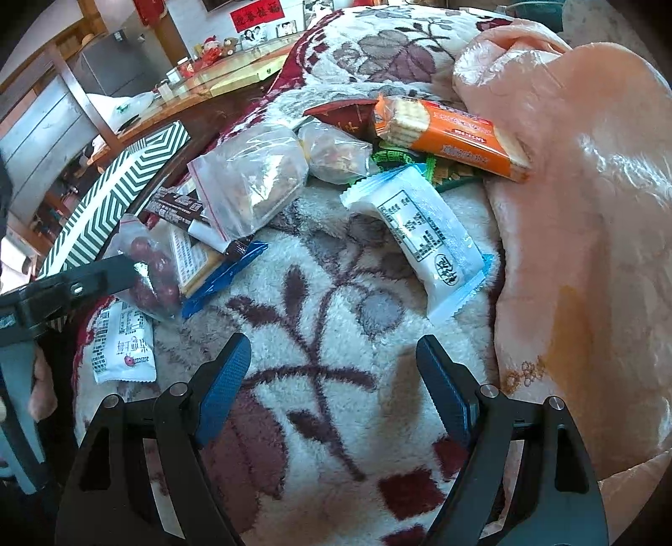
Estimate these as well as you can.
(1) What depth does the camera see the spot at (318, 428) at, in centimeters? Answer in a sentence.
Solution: The distance between the lens and the spot at (318, 428) is 10.9 centimeters.
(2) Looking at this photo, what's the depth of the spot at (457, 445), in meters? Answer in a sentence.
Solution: The spot at (457, 445) has a depth from the camera of 0.095 meters.
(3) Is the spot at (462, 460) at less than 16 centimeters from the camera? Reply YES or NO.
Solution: YES.
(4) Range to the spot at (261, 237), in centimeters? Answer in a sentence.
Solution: Relative to the camera, the spot at (261, 237) sits at a depth of 16.8 centimeters.
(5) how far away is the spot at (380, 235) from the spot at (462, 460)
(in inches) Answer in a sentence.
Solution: Measured point to point, the spot at (462, 460) and the spot at (380, 235) are 5.1 inches apart.
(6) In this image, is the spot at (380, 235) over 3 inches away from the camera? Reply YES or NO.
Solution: YES.
